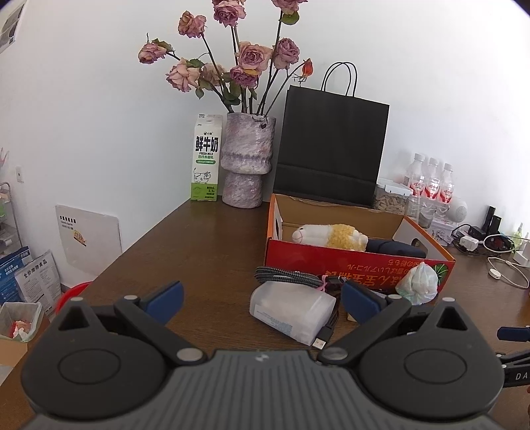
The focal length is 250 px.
How long is the white milk carton please? Answer in cm. -> 23 centimetres
Can you estimate how far the cloudy white plastic box seen at [291, 311] is from the white milk carton seen at [206, 162]? Answer in cm. -> 48 centimetres
Is the white milk carton's width under 3 centimetres? Yes or no? -> No
I'm trying to figure out if the cloudy white plastic box or the tall black paper bag is closer to the camera. Which? -> The cloudy white plastic box
For this image, determine the depth of the white milk carton. Answer in cm. -> 61 centimetres
